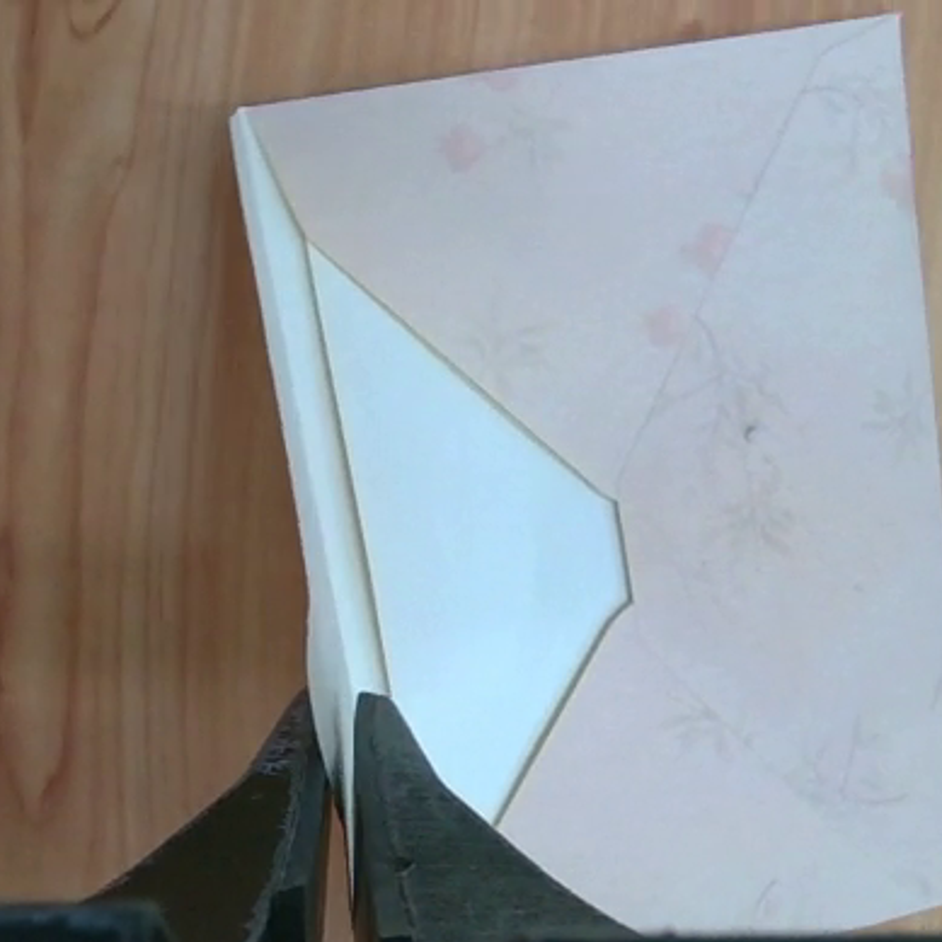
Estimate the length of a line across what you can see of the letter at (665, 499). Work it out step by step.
Physical size: about 11.5 cm
Endpoints: (306, 550), (939, 461)
Size in the image = sqrt((939 - 306)^2 + (550 - 461)^2) = 639 px
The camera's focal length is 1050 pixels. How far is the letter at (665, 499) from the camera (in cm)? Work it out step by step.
Distance from the camera = focal length * physical size / size in the image = 1050 * 11.5 / 639 = 18.9 cm
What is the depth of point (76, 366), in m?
0.169
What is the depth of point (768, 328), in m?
0.179
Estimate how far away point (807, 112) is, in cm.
17.5
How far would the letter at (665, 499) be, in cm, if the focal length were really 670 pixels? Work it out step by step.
Distance from the camera = focal length * physical size / size in the image = 670 * 11.5 / 639 = 12.1 cm
